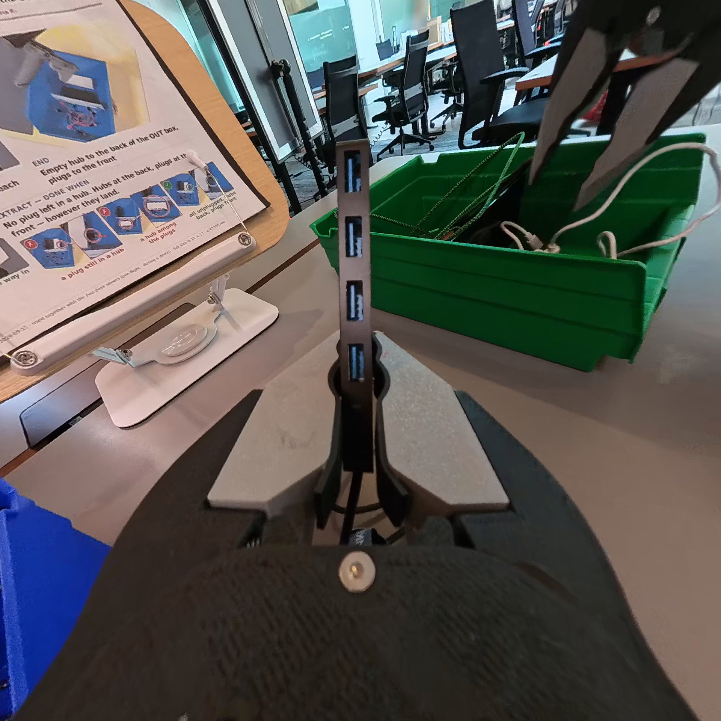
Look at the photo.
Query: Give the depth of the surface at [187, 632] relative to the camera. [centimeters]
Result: The camera is 4.3 centimetres from the surface at [187, 632].
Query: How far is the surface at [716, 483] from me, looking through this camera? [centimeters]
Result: 17.0 centimetres from the camera.
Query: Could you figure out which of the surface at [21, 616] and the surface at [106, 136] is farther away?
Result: The more distant is the surface at [106, 136].
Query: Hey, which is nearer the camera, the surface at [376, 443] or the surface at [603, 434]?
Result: Should be the surface at [376, 443].
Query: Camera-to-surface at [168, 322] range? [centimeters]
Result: It's about 47.8 centimetres away.
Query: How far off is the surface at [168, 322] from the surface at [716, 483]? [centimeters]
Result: Estimated: 60.4 centimetres.
